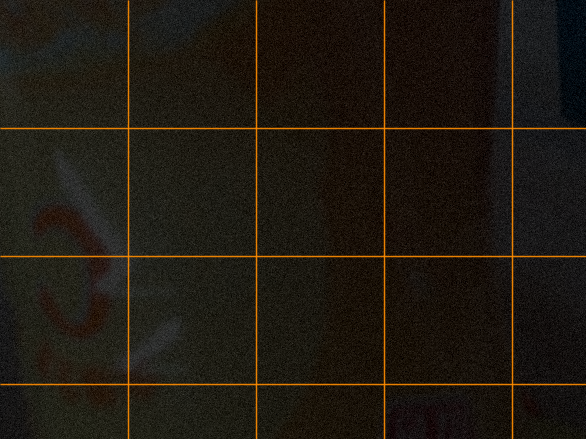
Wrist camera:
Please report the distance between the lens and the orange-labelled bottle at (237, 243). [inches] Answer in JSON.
{"value_in": 2.1}
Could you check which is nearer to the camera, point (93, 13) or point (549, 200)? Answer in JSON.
{"value": "point (93, 13)"}
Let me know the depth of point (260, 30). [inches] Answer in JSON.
{"value_in": 2.2}
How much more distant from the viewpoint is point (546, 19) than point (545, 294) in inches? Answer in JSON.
{"value_in": 5.1}
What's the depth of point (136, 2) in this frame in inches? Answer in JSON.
{"value_in": 2.1}
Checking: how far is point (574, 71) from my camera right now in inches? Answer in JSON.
{"value_in": 13.4}
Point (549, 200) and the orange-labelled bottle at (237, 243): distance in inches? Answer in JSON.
{"value_in": 5.5}
